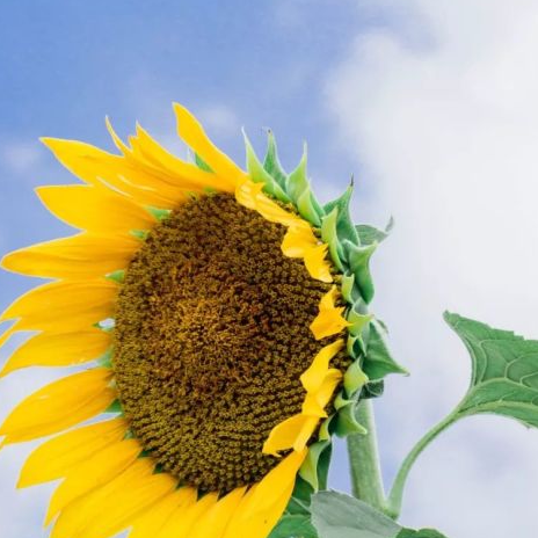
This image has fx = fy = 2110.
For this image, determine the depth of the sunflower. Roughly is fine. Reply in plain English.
The sunflower appears at a camera distance of 0.85 m.
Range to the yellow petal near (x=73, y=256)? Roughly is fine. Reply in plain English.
From where the picture was taken, the yellow petal near (x=73, y=256) is about 0.87 m away.
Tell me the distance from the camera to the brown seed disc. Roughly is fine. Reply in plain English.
Relative to the camera, the brown seed disc sits at a depth of 0.85 m.
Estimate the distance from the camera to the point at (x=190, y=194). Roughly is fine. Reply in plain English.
From the lens, the point at (x=190, y=194) is about 0.85 m away.
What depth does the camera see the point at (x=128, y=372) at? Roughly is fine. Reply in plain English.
The estimated depth of the point at (x=128, y=372) from the camera is 0.88 m.
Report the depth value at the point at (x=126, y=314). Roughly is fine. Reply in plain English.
Seen from the camera, the point at (x=126, y=314) lies at a depth of 0.88 m.
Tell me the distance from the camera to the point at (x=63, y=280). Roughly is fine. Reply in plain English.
The distance from the camera to the point at (x=63, y=280) is 0.87 m.
